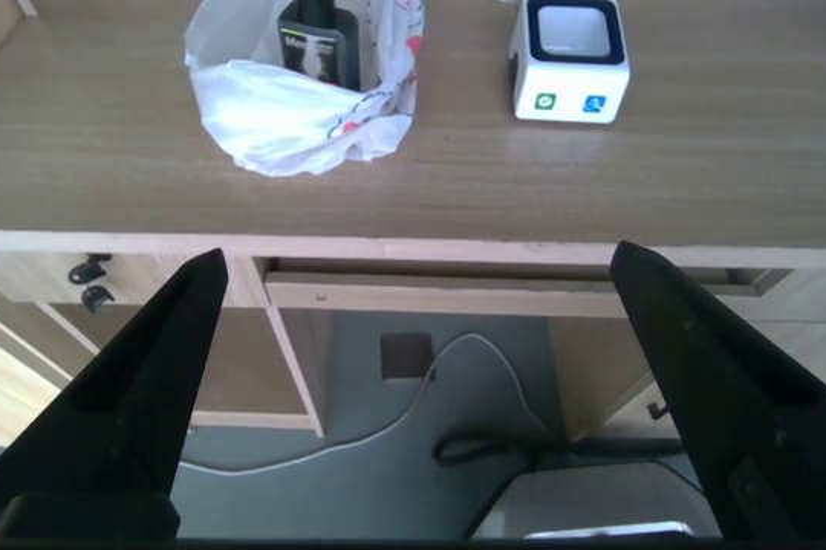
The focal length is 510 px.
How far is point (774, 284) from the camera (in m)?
0.472
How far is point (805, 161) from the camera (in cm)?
46.0
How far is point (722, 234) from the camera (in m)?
0.413
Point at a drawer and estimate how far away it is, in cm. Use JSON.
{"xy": [25, 274], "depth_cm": 49.4}
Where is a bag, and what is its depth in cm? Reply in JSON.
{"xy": [289, 122], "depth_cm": 40.5}
